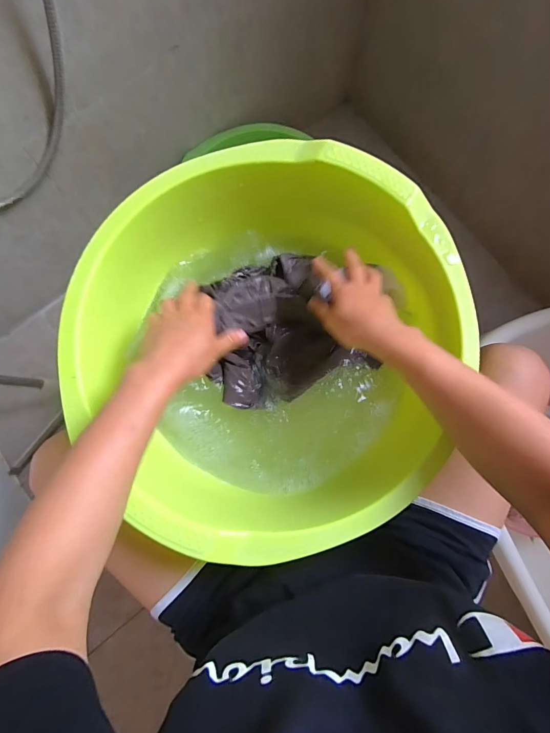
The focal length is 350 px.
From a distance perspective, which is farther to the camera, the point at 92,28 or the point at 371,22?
the point at 371,22

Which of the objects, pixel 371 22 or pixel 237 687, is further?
pixel 371 22

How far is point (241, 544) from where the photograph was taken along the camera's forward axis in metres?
0.324

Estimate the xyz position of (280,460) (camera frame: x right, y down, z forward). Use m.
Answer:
(0.008, 0.124, 0.452)

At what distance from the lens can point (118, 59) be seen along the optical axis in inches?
21.76

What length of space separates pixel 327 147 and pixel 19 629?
490 mm

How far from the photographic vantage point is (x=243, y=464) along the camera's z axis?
0.452 metres

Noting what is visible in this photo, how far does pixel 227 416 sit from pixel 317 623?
25.3 cm

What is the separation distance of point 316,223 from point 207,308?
0.217 meters

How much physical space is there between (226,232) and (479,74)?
59.6cm

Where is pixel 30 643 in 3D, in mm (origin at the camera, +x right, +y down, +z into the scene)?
(-143, 162, 202)

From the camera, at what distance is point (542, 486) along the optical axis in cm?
25.7

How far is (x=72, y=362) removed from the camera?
36.6cm

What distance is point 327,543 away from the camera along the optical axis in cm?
33.4

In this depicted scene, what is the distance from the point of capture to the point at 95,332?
15.62 inches

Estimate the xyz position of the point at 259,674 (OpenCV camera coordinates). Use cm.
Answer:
(-1.0, 20.8, 23.1)

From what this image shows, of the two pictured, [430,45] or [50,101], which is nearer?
[50,101]

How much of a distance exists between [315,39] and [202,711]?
3.521ft

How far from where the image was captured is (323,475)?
0.451 m

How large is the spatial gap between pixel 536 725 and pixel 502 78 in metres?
0.883

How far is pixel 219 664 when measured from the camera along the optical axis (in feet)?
0.794

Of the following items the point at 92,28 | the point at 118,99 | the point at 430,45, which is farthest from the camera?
the point at 430,45

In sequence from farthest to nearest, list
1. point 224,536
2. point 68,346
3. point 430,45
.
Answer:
point 430,45, point 68,346, point 224,536
